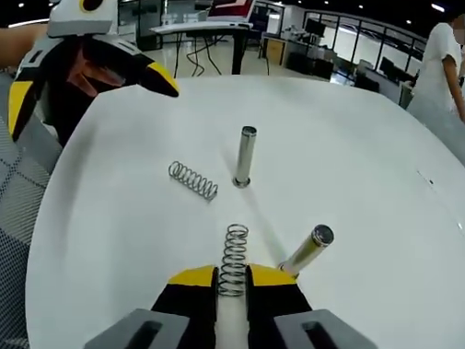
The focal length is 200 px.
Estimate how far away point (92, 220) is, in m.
0.14
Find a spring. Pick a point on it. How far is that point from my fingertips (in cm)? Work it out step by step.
Where the fingertips would meet: pixel (230, 271), depth ≈ 12.5 cm
Spring: pixel (232, 272), depth ≈ 12.4 cm
Forward = object depth − fingertip depth = 12.4 − 12.5 = -0.1 cm
Right of the fingertips ≈ 0.1 cm
Down from the fingertips ≈ -0.1 cm
Distance = √(forward² + right² + down²) = √((-0.1)² + 0.1² + (-0.1)²) = 0.2 cm
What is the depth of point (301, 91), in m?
0.43
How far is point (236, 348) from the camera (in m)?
0.08
